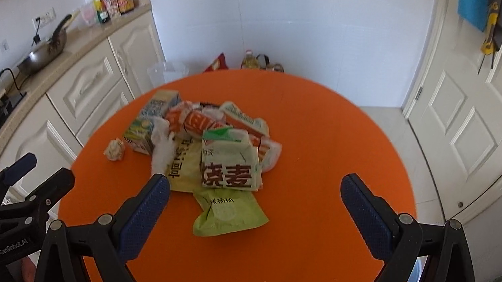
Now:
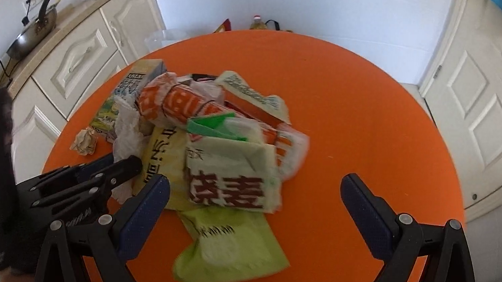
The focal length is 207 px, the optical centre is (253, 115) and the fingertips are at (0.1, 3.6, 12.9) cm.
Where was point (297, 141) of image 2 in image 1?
[273, 146]
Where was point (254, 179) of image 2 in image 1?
[245, 166]
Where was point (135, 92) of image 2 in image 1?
[160, 114]
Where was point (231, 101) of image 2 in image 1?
[230, 121]
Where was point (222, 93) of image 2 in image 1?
[224, 116]
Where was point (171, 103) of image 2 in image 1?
[190, 122]
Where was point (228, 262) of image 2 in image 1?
[230, 219]
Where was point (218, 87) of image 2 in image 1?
[221, 112]
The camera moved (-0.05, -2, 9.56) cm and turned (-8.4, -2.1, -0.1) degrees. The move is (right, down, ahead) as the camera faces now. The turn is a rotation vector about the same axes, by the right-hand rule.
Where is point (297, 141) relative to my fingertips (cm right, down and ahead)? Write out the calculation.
Match in image 1: (273, 146)
Lens distortion: small
Corrected for the turn = (273, 146) rotated by (8.4, 2.1, 0.1) degrees = (280, 116)
Disparity in y = 116 - 141 = -25 px
Pixels from centre = 116 - 115 = 1 px
Depth = (focal length * move down - pixels from centre * move ahead) / disparity = (207 * (-2) - 1 * 9.56) / (-25) = (-414 - 9.56) / (-25) = -423.56 / (-25) = 16.9 cm
Right of the camera = (x - centre x) * depth / focal length = (297 - 253) * 16.9 / 207 = 3.6 cm
Down from the camera = (y - centre y) * depth / focal length = (141 - 115) * 16.9 / 207 = 2.1 cm
Offset = (right, down, depth) - fingertips = (3.6, 2.1, 16.9) - (0.1, 3.6, 12.9) = (3.5, -1.5, 4.0) cm
Would the fingertips close on that exact spot? no
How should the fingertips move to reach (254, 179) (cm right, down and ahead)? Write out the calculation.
Match in image 1: (245, 166)
Lens distortion: small
Corrected for the turn = (245, 166) rotated by (8.4, 2.1, 0.1) degrees = (253, 135)
Disparity in y = 135 - 179 = -44 px
Pixels from centre = 135 - 115 = 20 px
Depth = (focal length * move down - pixels from centre * move ahead) / disparity = (207 * (-2) - 20 * 9.56) / (-44) = (-414 - 191.2) / (-44) = -605.2 / (-44) = 13.8 cm
Right of the camera = (x - centre x) * depth / focal length = (254 - 253) * 13.8 / 207 = 0.1 cm
Down from the camera = (y - centre y) * depth / focal length = (179 - 115) * 13.8 / 207 = 4.3 cm
Offset = (right, down, depth) - fingertips = (0.1, 4.3, 13.8) - (0.1, 3.6, 12.9) = (0.0, 0.7, 0.9) cm
Would the fingertips close on that exact spot? maybe
